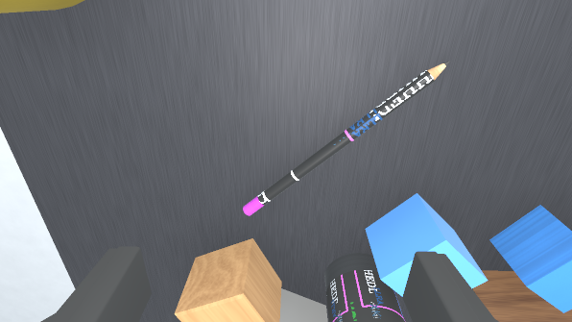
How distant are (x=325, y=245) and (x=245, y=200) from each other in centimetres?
6.6

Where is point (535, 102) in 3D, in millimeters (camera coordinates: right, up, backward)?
(131, 31, -159)

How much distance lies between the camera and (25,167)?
7.36 inches

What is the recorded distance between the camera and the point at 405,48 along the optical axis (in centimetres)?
14.8

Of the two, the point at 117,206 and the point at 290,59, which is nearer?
the point at 290,59

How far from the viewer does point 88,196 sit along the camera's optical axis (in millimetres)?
197

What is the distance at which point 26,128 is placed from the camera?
6.85 inches

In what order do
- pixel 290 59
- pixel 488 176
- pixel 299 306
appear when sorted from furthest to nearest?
pixel 299 306 > pixel 488 176 > pixel 290 59

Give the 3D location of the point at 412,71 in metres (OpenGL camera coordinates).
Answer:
(0.064, 0.045, -0.153)

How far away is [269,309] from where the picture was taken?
0.632 feet

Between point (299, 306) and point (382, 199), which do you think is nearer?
point (382, 199)

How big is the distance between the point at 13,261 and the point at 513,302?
155.2cm

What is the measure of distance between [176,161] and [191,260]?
0.082m

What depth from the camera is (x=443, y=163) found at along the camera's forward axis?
0.585 ft

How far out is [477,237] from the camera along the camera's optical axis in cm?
20.5

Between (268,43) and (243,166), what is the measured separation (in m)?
0.072

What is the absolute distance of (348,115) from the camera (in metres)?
0.166
